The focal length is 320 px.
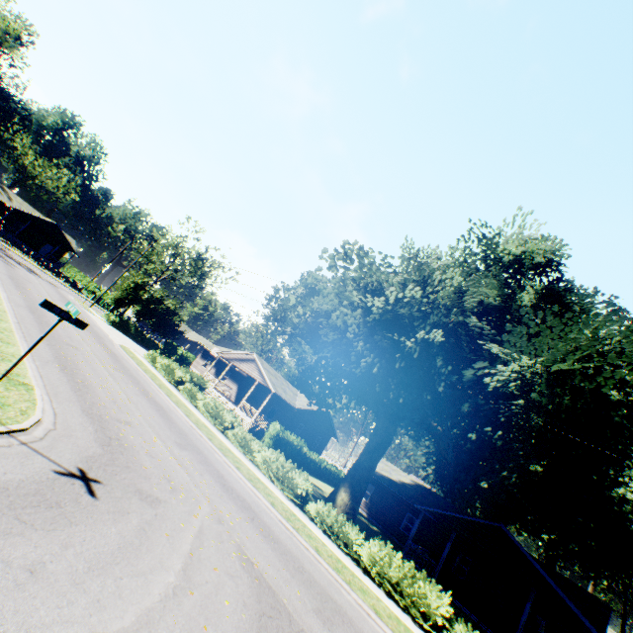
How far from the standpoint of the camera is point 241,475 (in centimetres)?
1458

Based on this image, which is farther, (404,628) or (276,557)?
(404,628)

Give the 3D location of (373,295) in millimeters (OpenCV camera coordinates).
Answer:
(3232, -1208, 17984)

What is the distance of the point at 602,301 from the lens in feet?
75.2

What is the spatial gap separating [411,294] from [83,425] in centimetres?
1494

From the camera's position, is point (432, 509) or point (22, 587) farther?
point (432, 509)

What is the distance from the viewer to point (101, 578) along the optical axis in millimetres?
4684

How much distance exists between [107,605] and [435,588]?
42.2 ft

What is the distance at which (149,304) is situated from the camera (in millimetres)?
41250

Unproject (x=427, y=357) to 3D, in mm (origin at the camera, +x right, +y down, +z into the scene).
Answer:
(5625, 2075, 16000)

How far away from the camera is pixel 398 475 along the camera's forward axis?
1378 inches

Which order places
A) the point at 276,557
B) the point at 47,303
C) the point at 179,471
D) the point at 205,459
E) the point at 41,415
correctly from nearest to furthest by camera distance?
the point at 47,303, the point at 41,415, the point at 276,557, the point at 179,471, the point at 205,459

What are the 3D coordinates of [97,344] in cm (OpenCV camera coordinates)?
(-1447, 186, 2091)

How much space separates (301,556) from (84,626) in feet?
27.5

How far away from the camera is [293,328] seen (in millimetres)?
23625

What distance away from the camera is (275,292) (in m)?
29.1

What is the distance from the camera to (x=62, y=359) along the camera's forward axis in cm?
1315

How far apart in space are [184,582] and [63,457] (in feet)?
12.1

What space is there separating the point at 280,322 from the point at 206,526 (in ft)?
56.8

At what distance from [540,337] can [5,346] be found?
64.2 feet

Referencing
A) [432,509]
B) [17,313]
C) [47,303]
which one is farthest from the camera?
[432,509]

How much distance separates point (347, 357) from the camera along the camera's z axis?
1956 centimetres
